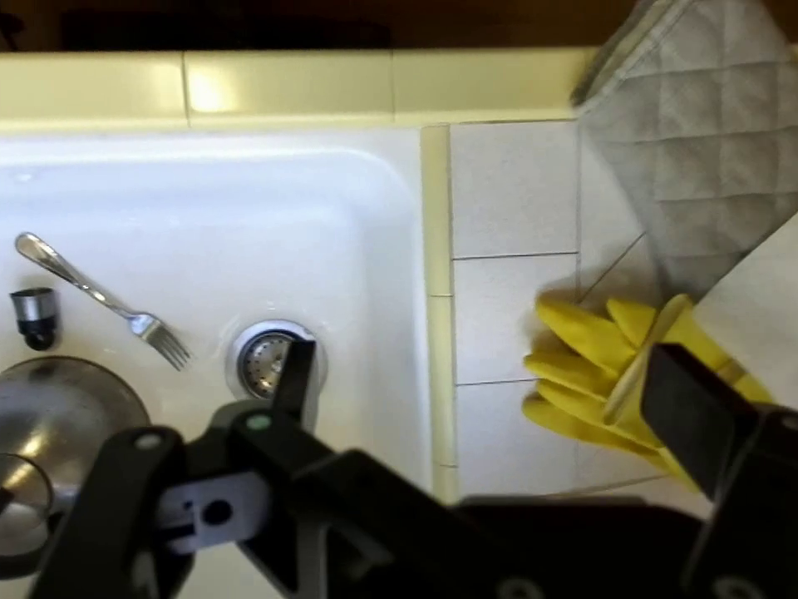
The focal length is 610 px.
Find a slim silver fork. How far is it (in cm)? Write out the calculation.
Position in the image: (96, 290)
Opposite edges: (19, 234), (189, 359)
Size in the image = √((189 - 19)² + (359 - 234)²) = 211 px
Real size ≈ 21.2 cm
Distance from the camera = focal length · real size / size in the image = 610 · 21.2 / 211 = 61.3 cm
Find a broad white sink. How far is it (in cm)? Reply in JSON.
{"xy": [160, 200], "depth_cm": 61.7}
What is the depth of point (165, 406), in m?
0.669
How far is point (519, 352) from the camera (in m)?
0.470
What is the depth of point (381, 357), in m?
0.626
